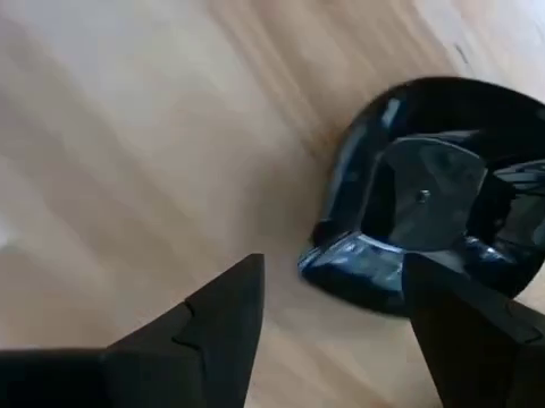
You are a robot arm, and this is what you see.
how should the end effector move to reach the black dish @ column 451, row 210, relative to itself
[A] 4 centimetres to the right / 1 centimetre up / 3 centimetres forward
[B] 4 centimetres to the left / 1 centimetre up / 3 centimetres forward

A

